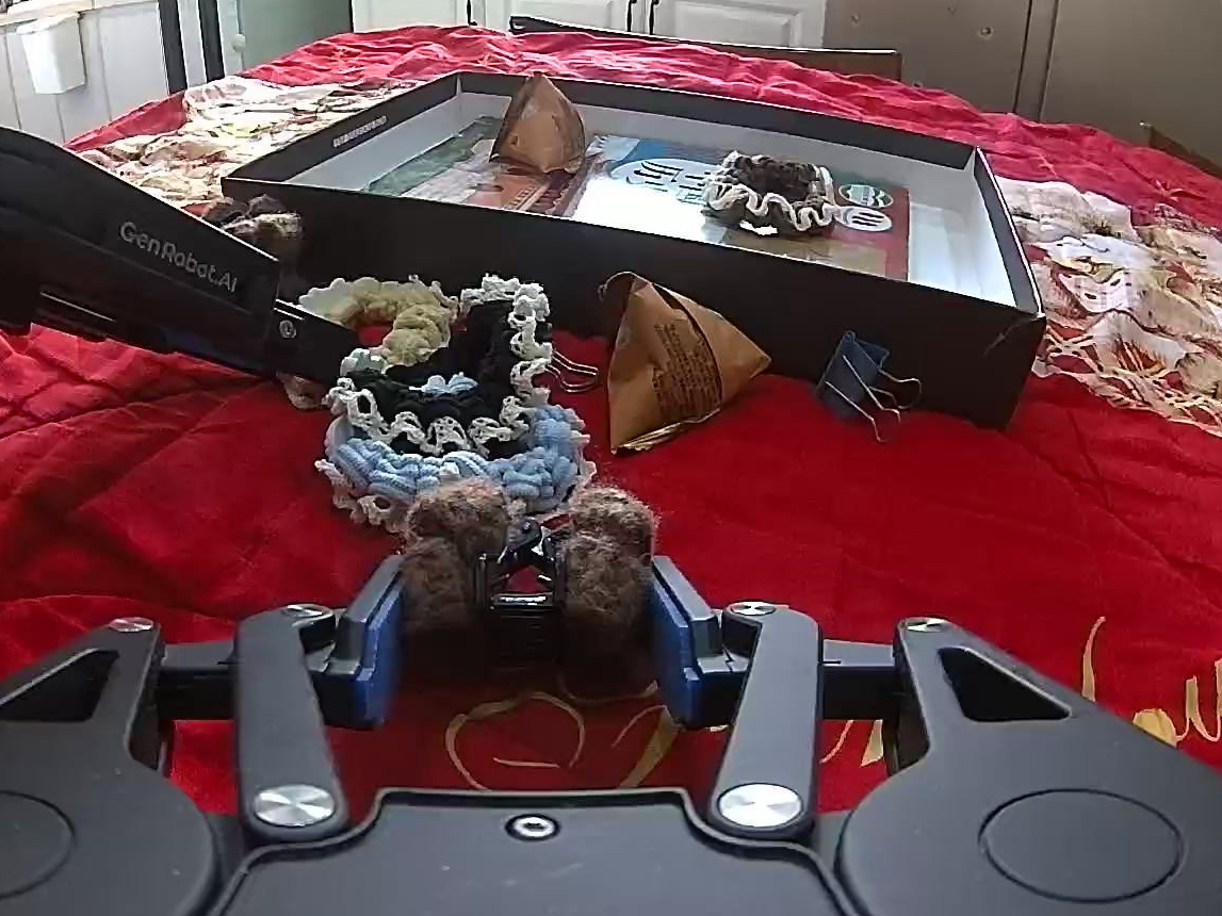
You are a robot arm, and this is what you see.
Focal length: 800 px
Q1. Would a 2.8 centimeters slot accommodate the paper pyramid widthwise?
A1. no

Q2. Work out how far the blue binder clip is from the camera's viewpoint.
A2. 22.9 centimeters

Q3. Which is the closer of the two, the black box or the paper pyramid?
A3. the black box

